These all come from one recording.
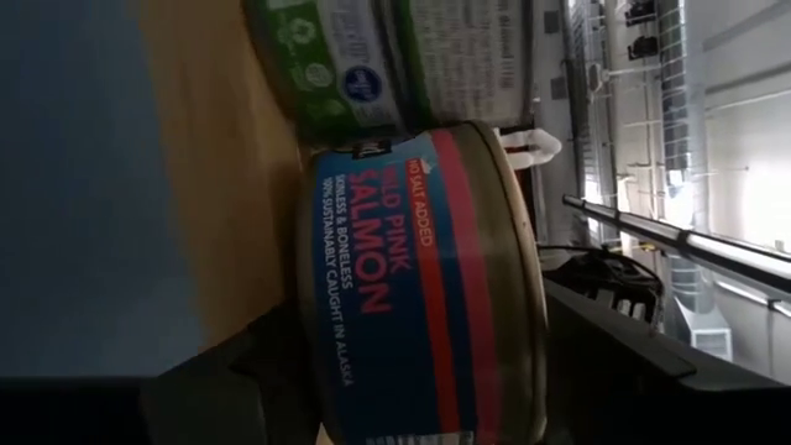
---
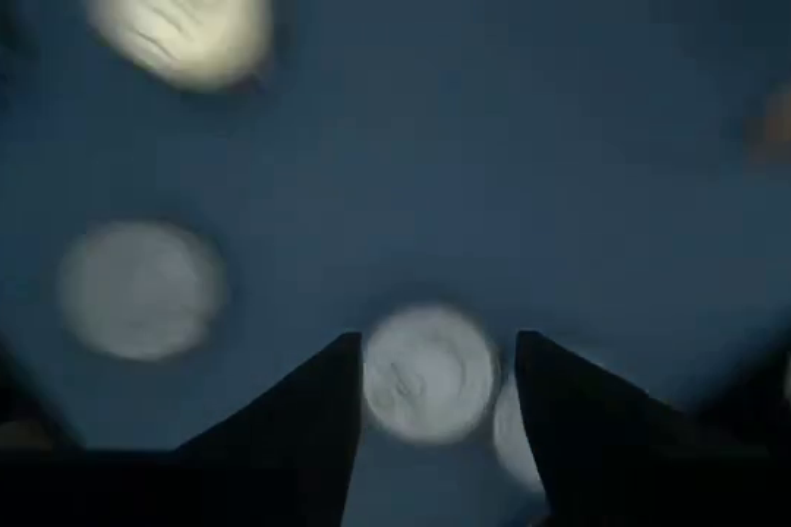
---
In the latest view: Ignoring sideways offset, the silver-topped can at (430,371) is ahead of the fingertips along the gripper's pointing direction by 151 mm.
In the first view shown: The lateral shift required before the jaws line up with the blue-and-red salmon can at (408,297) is 8 mm to the left.
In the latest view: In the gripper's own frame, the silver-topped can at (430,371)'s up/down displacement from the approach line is 105 mm down.
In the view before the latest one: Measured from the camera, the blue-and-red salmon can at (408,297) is 75 mm away.
